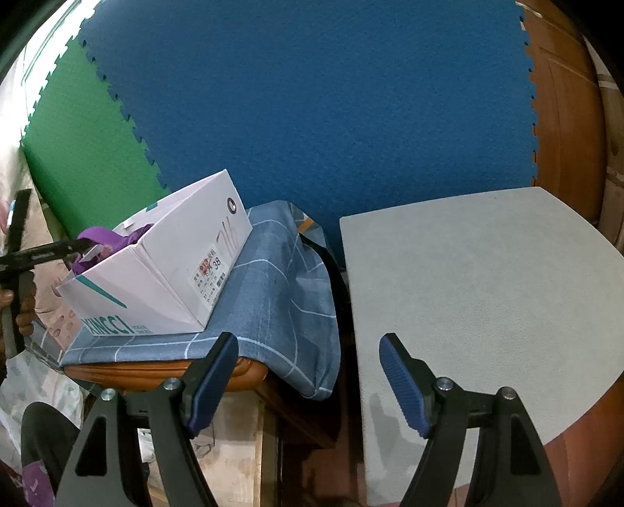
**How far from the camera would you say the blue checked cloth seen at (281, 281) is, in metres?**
0.302

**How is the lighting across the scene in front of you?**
Brightest at the upper left, dimmer low down

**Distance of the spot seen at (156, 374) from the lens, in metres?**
0.199

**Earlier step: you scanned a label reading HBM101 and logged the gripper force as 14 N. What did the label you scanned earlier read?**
HBM101

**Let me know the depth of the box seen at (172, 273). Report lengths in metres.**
0.200

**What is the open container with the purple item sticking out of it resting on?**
It is resting on a blue cloth with a white checked pattern.

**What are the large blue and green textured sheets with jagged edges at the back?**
They look like interlocking foam floor mats.

